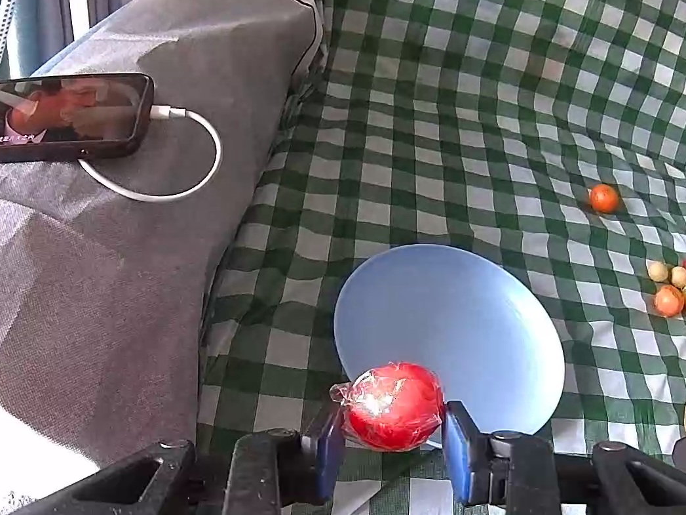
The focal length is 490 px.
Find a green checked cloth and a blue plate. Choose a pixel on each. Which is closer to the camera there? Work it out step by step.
Green checked cloth: at (639, 71), depth ≈ 62.4 cm
Blue plate: at (474, 317), depth ≈ 41.8 cm
Comparison: 41.8 < 62.4
Closer: blue plate
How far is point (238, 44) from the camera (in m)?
0.350
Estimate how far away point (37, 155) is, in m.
0.209
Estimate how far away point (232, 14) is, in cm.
37.1
